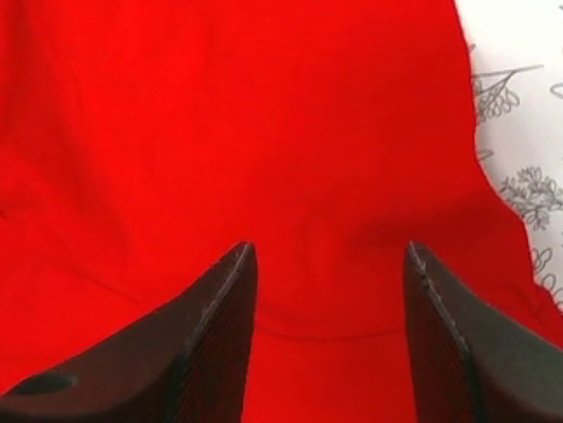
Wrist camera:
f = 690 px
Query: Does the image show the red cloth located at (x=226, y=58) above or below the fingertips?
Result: above
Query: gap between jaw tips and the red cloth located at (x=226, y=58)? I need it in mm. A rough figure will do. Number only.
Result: 106
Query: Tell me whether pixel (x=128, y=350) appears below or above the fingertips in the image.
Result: below
